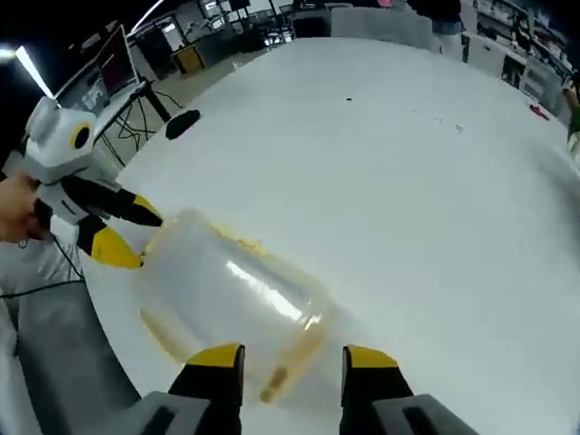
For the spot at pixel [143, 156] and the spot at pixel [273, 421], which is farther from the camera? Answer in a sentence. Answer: Comparing the spot at pixel [143, 156] with the spot at pixel [273, 421], the object at greater depth is the spot at pixel [143, 156].
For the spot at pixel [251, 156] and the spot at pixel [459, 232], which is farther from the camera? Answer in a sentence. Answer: Comparing the spot at pixel [251, 156] with the spot at pixel [459, 232], the object at greater depth is the spot at pixel [251, 156].
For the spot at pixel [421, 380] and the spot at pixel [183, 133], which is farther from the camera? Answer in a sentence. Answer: Comparing the spot at pixel [421, 380] with the spot at pixel [183, 133], the object at greater depth is the spot at pixel [183, 133].
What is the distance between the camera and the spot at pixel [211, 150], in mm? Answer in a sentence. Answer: The distance between the lens and the spot at pixel [211, 150] is 386 millimeters.
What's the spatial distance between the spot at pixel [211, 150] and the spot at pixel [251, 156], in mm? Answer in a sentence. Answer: The estimated distance from the spot at pixel [251, 156] to the spot at pixel [211, 150] is 101 millimeters.
